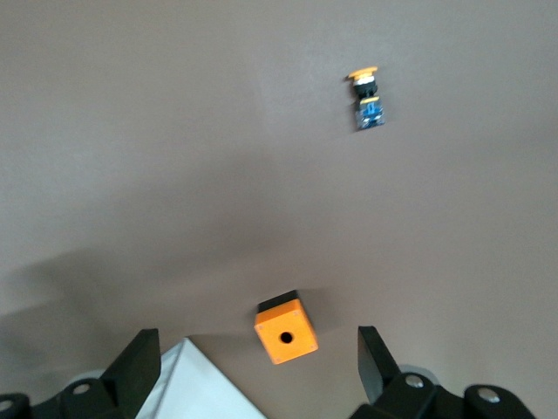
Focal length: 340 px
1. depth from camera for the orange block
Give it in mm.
approximately 511 mm
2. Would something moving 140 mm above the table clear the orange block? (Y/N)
Y
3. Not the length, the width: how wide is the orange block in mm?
approximately 81 mm
